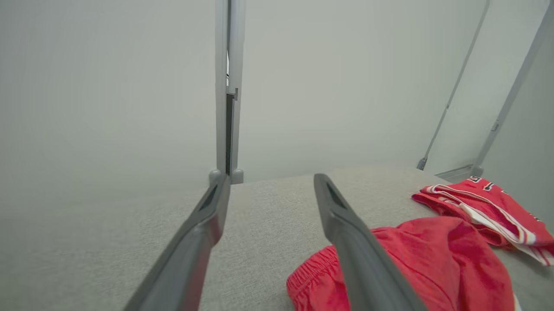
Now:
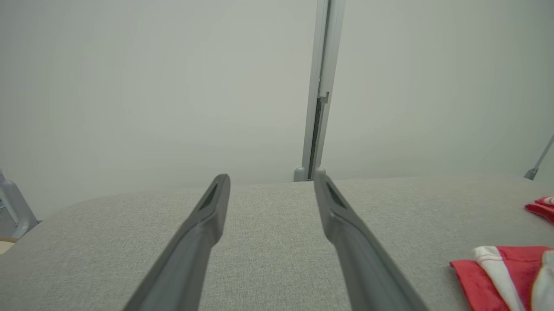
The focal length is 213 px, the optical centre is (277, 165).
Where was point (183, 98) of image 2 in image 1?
[48, 92]
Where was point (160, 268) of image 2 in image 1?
on the gripper
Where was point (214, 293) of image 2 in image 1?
out of view
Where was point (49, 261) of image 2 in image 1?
out of view
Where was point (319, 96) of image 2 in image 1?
[228, 93]
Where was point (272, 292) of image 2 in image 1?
out of view
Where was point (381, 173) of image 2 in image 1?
[299, 170]
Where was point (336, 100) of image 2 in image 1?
[246, 98]
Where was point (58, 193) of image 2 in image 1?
out of view
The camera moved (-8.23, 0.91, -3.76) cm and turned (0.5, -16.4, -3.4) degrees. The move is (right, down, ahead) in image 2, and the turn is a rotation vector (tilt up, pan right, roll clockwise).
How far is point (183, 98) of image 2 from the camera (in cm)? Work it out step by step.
Same point in image 1: (48, 92)
Lens distortion: too large to triangulate
Depth by eye: about 60.2 cm
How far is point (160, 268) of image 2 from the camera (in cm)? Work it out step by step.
Same point in image 1: it moves with the camera, so can't triangulate
Depth by eye: about 6.0 cm
